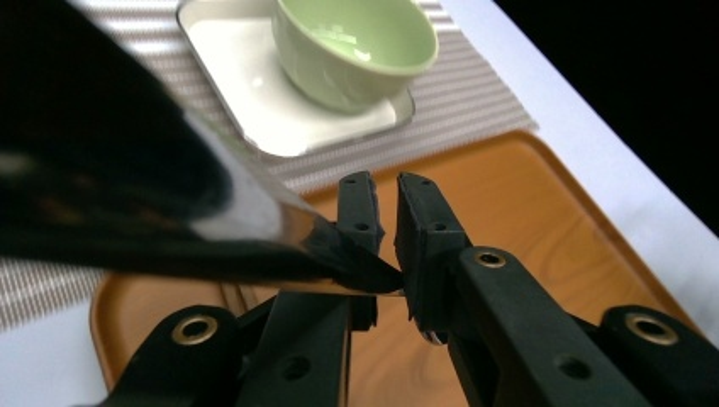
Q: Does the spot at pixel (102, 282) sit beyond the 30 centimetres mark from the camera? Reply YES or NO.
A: NO
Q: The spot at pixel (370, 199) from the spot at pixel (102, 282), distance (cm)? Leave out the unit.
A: 13.6
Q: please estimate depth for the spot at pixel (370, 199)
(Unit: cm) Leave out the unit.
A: 9.5
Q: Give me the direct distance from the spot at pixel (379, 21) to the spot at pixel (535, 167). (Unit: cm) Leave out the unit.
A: 19.7
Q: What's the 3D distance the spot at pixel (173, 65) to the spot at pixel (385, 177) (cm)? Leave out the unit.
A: 16.5
